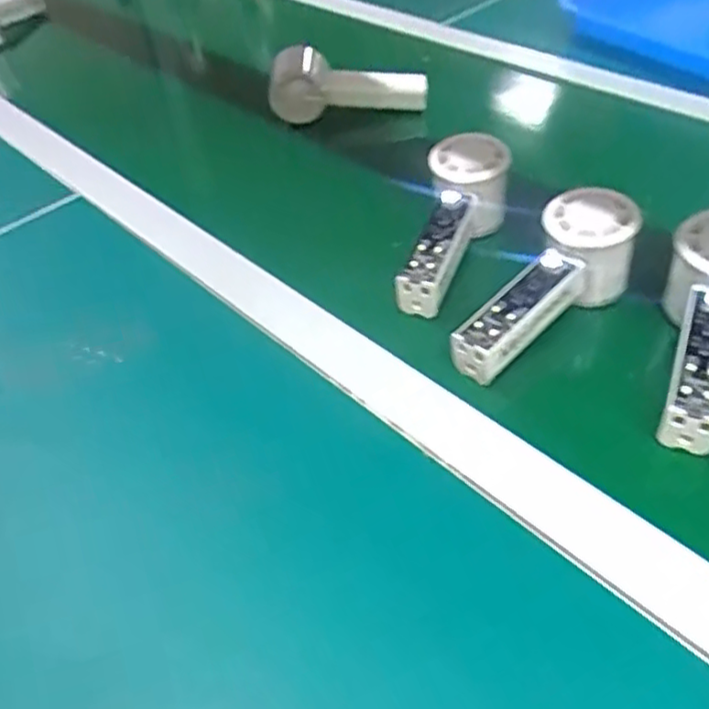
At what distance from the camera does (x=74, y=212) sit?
0.596 metres

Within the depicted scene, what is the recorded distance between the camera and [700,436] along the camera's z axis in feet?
1.231

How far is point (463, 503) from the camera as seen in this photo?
38.6 cm

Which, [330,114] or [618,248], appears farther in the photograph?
[330,114]

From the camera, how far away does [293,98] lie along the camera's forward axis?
2.519 feet

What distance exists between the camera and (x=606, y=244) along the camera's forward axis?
44.8cm

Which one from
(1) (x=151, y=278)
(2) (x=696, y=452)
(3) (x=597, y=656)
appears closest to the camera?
(3) (x=597, y=656)

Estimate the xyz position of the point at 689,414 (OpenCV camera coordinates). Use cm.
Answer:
(17.3, 3.1, 37.1)

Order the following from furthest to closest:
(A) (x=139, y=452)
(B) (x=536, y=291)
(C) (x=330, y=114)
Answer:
1. (C) (x=330, y=114)
2. (A) (x=139, y=452)
3. (B) (x=536, y=291)

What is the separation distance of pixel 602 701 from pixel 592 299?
0.249 metres

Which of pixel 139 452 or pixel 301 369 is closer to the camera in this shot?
pixel 301 369

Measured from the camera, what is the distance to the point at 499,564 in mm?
371

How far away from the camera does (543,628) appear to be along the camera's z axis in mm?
353

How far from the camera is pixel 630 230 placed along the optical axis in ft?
1.476

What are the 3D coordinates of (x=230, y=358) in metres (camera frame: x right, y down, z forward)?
(-0.082, 0.003, 0.476)

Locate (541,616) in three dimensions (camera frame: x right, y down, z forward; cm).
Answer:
(9.3, 12.9, 35.4)

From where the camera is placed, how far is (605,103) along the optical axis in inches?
44.91

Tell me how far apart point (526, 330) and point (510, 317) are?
1.5cm

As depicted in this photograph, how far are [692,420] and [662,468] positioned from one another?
39mm

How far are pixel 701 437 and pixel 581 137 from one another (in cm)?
91.9

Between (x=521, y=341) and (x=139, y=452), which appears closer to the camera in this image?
(x=521, y=341)

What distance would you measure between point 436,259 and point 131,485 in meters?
0.267

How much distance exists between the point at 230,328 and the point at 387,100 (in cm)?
53.0
